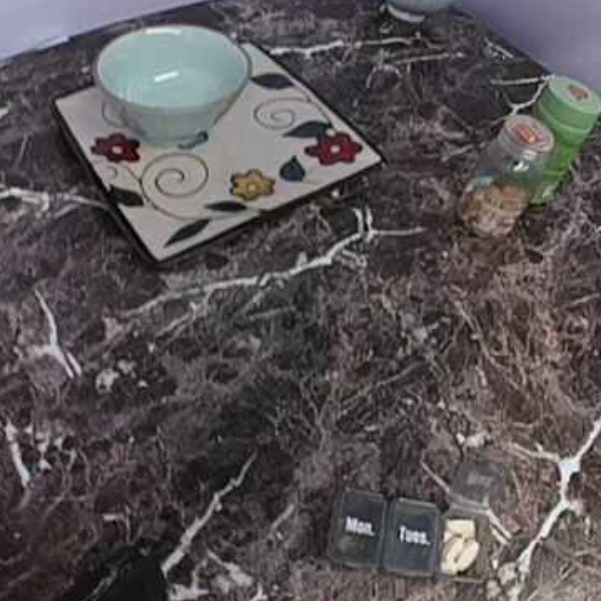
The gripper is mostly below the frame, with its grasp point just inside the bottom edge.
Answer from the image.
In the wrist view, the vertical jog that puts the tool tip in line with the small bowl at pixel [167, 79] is 6.3 centimeters up.
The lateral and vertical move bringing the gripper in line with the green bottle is 14.0 centimeters to the right and 3.9 centimeters up.
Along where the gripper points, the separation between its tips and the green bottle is 37.0 centimeters.
